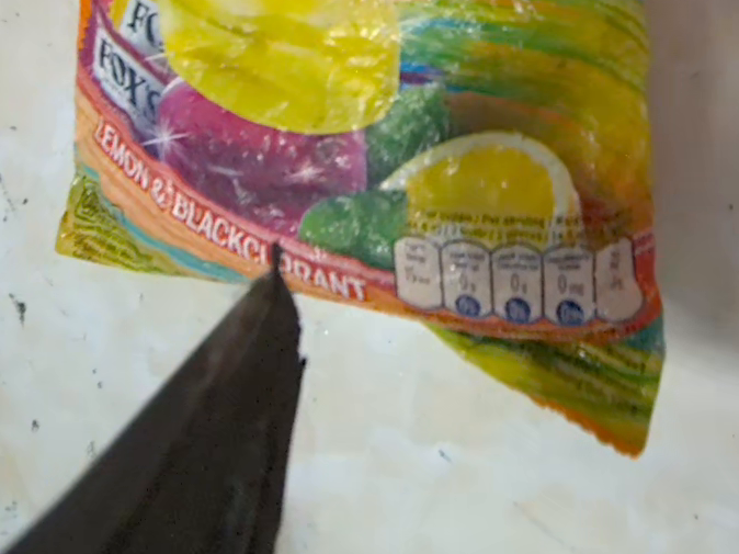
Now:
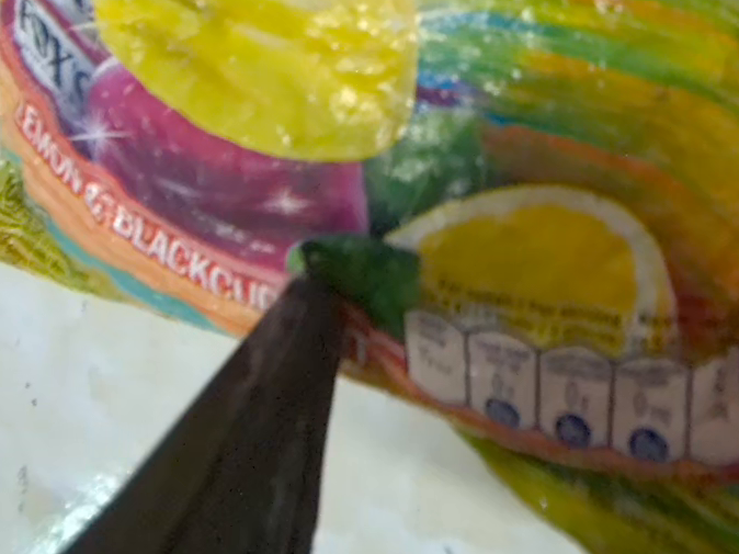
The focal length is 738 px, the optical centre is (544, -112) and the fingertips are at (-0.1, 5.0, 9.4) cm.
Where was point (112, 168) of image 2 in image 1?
[174, 163]
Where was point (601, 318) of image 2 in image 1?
[531, 222]
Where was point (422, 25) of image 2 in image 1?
[402, 30]
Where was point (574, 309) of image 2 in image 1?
[513, 218]
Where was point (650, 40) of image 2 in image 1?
[551, 27]
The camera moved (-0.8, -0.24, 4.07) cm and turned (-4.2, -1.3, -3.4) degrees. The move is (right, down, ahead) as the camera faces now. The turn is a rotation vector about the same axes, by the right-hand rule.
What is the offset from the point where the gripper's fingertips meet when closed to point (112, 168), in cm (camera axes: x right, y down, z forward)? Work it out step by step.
Same point in image 1: (174, 163)
Lens distortion: small
With the camera's turn undone = (174, 163) rotated by (4.2, 1.3, 3.4) degrees = (189, 79)
Parallax in y = 79 − 168 = -89 px
Pixels from centre = 79 − (-112) = 191 px
Depth = (focal length × move down − pixels from centre × move ahead) / parallax = (738 × (-0.24) − 191 × 4.07) / (-89) = (-177.12 − 777.37) / (-89) = -954.49 / (-89) = 10.7 cm
Right of the camera ≈ -6.3 cm
Down from the camera ≈ 3.8 cm
From the fingertips = (right, down, depth) − fingertips = (-6.3, 3.8, 10.7) − (-0.1, 5.0, 9.4) = (-6.2, -1.2, 1.3) cm
Would the fingertips close on that exact spot? no
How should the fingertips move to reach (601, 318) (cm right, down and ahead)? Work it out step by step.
Same point in image 1: (531, 222)
Lens distortion: small
With the camera's turn undone = (531, 222) rotated by (4.2, 1.3, 3.4) degrees = (530, 158)
Parallax in y = 158 − 318 = -160 px
Pixels from centre = 158 − (-112) = 270 px
Depth = (focal length × move down − pixels from centre × move ahead) / parallax = (738 × (-0.24) − 270 × 4.07) / (-160) = (-177.12 − 1098.9) / (-160) = -1276.02 / (-160) = 8.0 cm
Right of the camera ≈ 0.6 cm
Down from the camera ≈ 4.4 cm
From the fingertips = (right, down, depth) − fingertips = (0.6, 4.4, 8.0) − (-0.1, 5.0, 9.4) = (0.7, -0.6, -1.4) cm
Would the fingertips close on that exact spot? maybe
